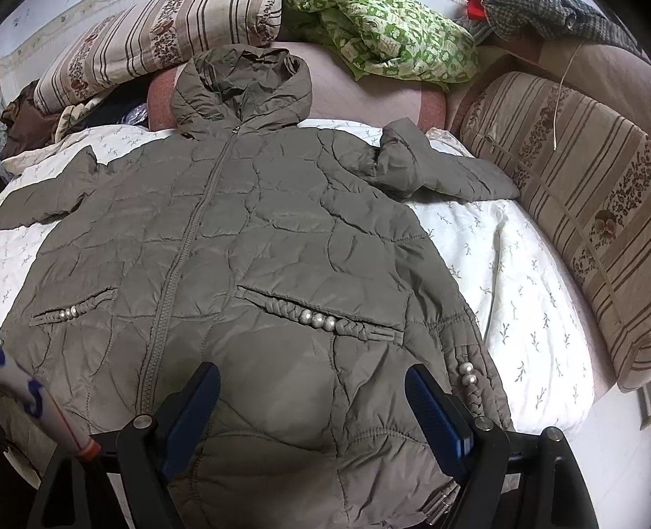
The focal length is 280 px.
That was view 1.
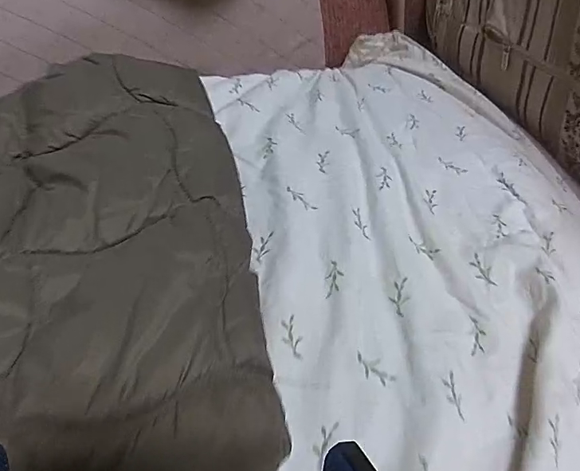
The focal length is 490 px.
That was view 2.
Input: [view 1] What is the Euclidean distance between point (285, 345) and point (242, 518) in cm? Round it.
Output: 13
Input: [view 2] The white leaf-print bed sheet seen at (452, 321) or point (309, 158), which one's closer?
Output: white leaf-print bed sheet seen at (452, 321)
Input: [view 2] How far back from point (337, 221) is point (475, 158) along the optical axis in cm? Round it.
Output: 6
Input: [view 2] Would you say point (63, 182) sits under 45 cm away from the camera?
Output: yes
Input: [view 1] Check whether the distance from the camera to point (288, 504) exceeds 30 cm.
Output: no
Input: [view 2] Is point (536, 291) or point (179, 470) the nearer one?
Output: point (179, 470)
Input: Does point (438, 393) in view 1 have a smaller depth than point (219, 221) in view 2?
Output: yes
